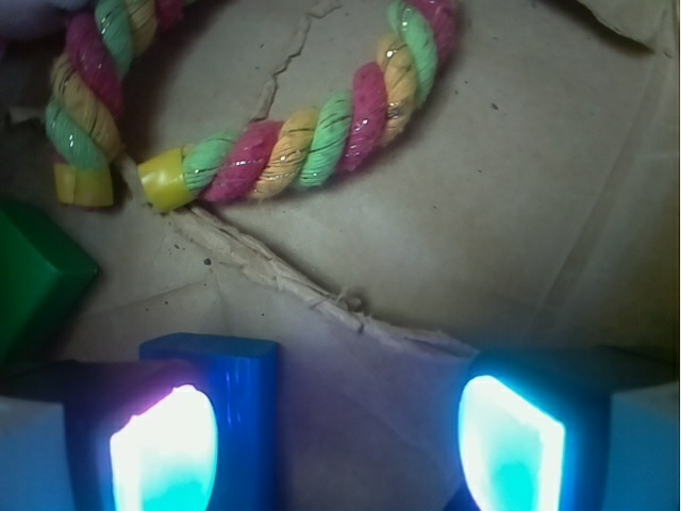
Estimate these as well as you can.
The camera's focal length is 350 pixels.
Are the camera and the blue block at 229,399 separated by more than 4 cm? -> yes
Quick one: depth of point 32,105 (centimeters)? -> around 10.7 cm
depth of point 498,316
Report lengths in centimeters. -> around 10.2 cm
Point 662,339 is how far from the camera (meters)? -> around 0.094 m
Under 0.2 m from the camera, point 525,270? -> yes
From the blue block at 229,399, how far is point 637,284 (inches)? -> around 4.7 in
